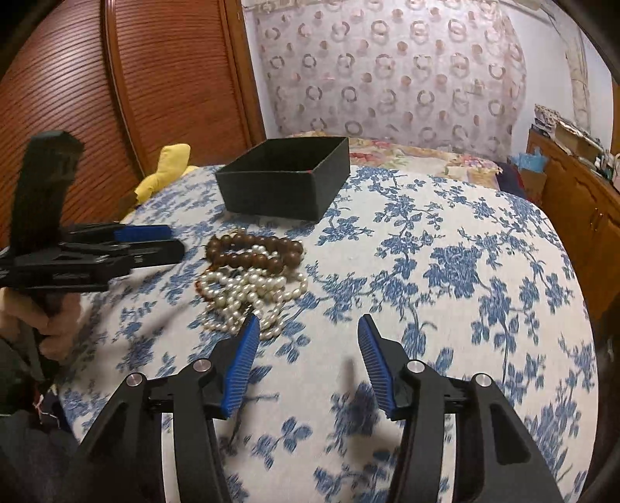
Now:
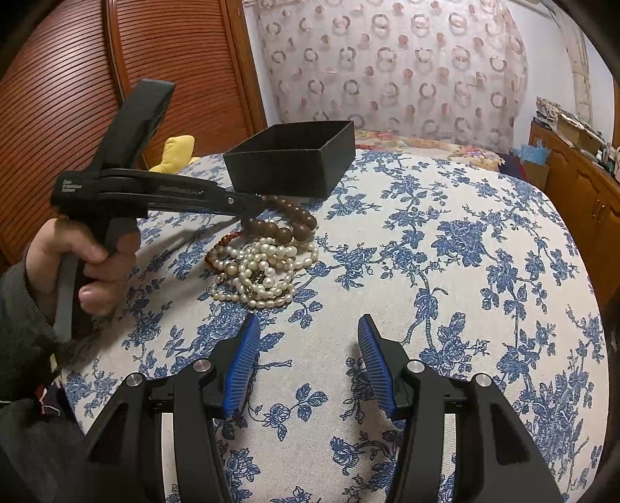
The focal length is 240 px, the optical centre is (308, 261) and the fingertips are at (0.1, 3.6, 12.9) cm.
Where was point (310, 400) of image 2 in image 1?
[295, 434]
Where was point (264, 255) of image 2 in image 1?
[252, 286]
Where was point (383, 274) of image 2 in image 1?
[371, 308]
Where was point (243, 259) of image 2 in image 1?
[232, 291]
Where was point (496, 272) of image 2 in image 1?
[489, 302]
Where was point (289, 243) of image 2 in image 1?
[279, 272]
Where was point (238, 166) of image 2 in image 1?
[229, 185]
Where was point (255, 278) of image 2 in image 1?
[243, 310]
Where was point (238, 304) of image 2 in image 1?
[227, 334]
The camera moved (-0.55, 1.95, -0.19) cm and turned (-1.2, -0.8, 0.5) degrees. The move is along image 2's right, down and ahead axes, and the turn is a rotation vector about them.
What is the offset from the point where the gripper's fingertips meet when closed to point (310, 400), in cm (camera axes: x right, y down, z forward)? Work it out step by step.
Match in image 1: (295, 434)
Lens distortion: too large to triangulate
Depth by eye ~ 11.1 cm
Right of the camera ~ 0.1 cm
Down from the camera ~ 7.4 cm
From the fingertips = (right, down, depth) - fingertips = (0.1, 7.4, 11.1) - (0.1, 3.6, 12.9) = (0.0, 3.8, -1.8) cm
Between the fingers? no
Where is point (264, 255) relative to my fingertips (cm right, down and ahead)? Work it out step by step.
Match in image 1: (252, 286)
Lens distortion: small
Without the rotation = (252, 286) rotated by (1.2, 0.8, -0.5) degrees = (256, 281)
Parallax in y = 281 - 255 = 26 px
Pixels from centre = 281 - 261 = 20 px
Depth = (focal length * move down - pixels from centre * move ahead) / parallax = (240 * 1.95 - 20 * (-0.19)) / 26 = (468 - (-3.8)) / 26 = 471.8 / 26 = 18.1 cm
Right of the camera = (x - centre x) * depth / focal length = (264 - 308) * 18.1 / 240 = -3.3 cm
Down from the camera = (y - centre y) * depth / focal length = (255 - 261) * 18.1 / 240 = -0.5 cm
From the fingertips = (right, down, depth) - fingertips = (-3.3, -0.5, 18.1) - (0.1, 3.6, 12.9) = (-3.4, -4.1, 5.2) cm
Between the fingers? no
